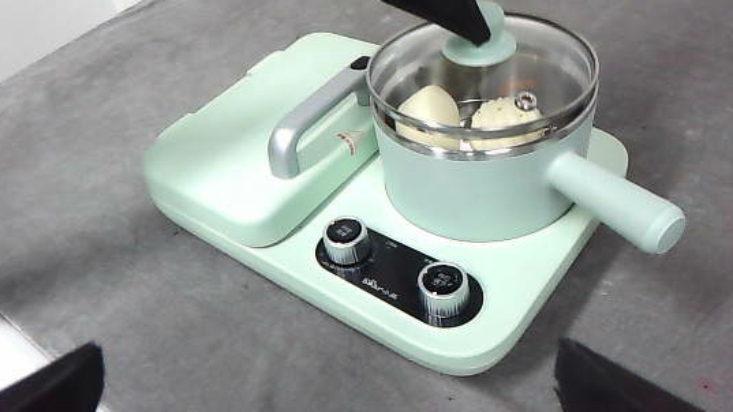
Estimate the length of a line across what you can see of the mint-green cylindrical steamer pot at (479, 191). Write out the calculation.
Actual span ≈ 16.4 cm
Opposite edges: (520, 234), (534, 18)
Span in the image = √((534 − 520)² + (234 − 18)²) = 216 px
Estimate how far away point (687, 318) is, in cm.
43.6
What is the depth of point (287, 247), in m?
0.48
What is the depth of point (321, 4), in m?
0.89
